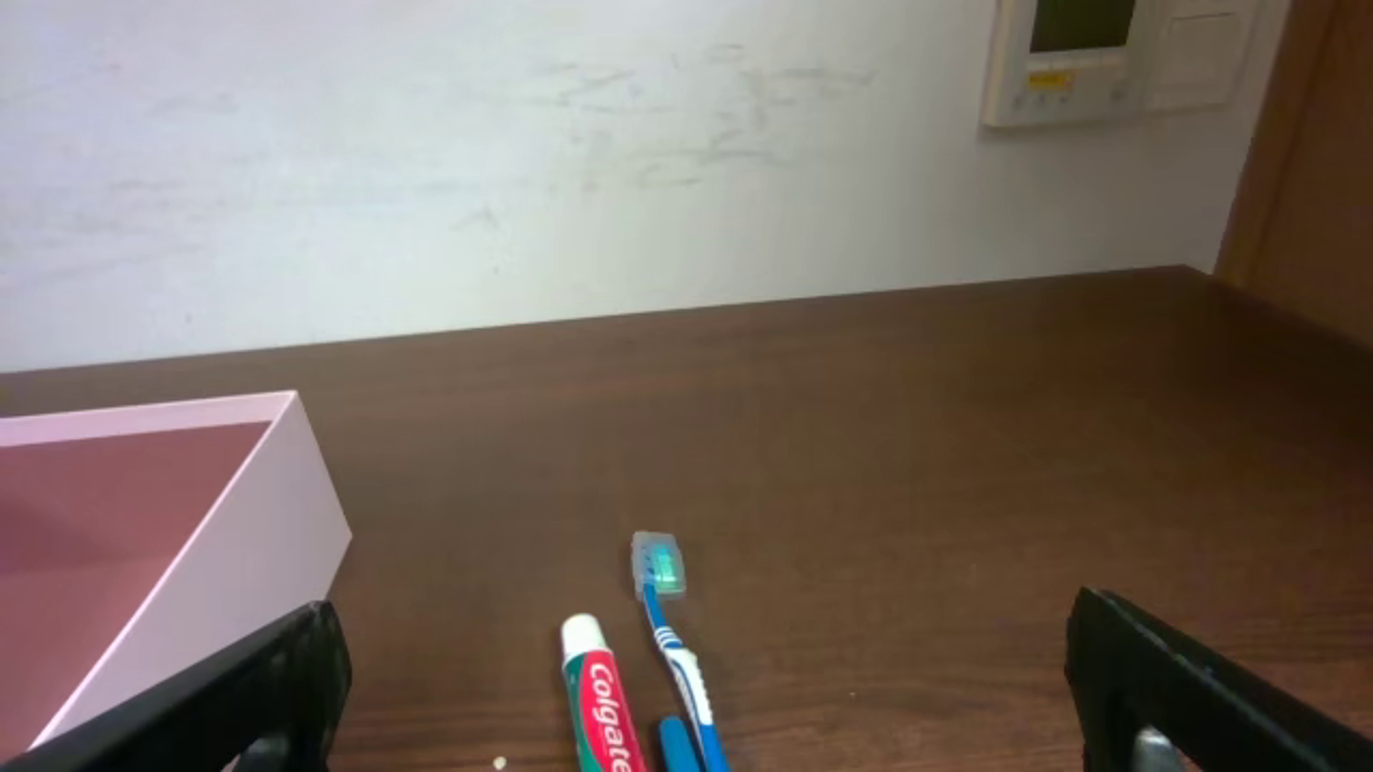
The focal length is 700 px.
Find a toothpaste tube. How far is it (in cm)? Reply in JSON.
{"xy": [603, 725], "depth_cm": 25.0}
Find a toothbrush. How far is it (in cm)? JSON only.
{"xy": [655, 556], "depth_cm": 33.4}
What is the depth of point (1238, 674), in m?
0.070
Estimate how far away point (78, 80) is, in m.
0.496
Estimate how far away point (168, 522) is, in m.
0.359
